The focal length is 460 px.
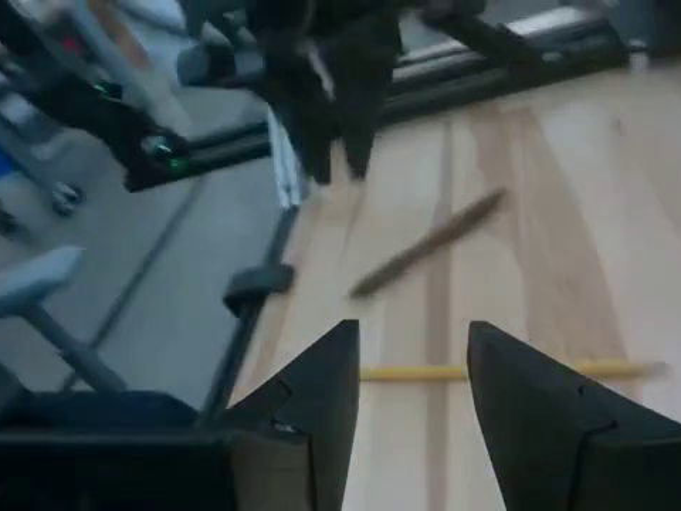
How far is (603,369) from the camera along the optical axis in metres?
0.22

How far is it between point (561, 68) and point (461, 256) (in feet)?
0.77

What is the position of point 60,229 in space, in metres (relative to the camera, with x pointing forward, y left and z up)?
(2.917, 1.702, 0.160)

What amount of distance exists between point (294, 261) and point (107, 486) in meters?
0.34

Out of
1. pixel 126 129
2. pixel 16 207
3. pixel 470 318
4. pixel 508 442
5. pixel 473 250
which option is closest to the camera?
pixel 508 442

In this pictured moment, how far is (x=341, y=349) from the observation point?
0.286ft

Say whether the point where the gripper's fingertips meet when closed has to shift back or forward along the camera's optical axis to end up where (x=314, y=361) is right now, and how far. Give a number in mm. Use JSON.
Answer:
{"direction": "back", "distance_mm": 26}

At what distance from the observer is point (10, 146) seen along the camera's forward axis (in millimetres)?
2854

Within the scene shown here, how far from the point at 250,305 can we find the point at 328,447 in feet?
0.98

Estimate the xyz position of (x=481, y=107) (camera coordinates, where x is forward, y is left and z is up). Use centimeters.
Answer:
(43.8, -13.7, 14.4)

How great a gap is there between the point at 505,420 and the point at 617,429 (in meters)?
0.03

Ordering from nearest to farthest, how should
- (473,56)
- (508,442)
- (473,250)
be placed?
(508,442)
(473,250)
(473,56)

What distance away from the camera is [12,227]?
10.494ft

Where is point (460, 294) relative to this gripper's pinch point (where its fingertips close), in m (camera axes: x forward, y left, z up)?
(0.179, -0.058, -0.005)

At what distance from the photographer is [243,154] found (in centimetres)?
54.8

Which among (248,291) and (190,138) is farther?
(190,138)

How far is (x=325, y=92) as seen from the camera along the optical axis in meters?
0.29

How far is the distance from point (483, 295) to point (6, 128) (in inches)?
134.33

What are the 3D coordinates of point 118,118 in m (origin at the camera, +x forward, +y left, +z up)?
(0.555, 0.258, 0.160)

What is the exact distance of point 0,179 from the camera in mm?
2872

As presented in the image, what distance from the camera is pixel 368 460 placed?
234mm

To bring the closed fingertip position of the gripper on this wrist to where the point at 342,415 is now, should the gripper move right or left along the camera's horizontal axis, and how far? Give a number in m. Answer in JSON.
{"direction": "left", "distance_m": 0.018}

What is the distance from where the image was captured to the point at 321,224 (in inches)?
15.75

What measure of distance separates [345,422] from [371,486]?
0.540 feet

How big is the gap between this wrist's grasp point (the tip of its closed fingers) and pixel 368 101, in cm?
18.9

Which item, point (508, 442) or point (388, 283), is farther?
point (388, 283)

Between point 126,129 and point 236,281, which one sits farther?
point 126,129
